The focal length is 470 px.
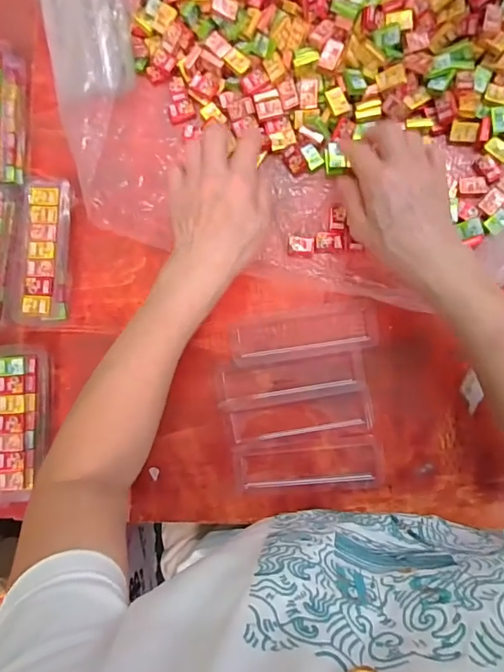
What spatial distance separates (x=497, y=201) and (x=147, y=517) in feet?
1.481

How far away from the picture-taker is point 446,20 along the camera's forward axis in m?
0.439

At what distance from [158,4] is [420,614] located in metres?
0.556

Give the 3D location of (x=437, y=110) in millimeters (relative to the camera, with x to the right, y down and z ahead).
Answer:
(180, -219, 452)

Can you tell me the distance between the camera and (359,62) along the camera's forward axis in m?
0.438

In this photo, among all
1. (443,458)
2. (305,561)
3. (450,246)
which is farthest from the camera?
(443,458)

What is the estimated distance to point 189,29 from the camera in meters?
0.466

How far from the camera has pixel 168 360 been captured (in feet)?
1.220

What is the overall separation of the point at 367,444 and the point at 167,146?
0.358 meters

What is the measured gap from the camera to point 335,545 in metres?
0.330

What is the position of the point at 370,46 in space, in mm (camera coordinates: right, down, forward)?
(109, -266, 428)

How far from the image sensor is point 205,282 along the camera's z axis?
1.235 feet

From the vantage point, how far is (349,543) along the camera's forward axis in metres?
0.341

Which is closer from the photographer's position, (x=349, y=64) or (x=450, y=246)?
(x=450, y=246)

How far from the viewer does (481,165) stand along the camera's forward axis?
1.491 ft

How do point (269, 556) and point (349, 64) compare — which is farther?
point (349, 64)

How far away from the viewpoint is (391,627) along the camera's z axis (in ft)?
0.889

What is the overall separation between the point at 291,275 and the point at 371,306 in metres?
0.083

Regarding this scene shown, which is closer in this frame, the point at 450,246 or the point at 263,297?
the point at 450,246

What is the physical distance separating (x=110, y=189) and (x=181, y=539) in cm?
40.0

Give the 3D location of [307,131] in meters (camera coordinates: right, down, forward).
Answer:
(0.055, -0.200, 0.456)

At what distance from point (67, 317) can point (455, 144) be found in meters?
0.422

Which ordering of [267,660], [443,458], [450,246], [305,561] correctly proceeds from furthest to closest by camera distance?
[443,458] → [450,246] → [305,561] → [267,660]
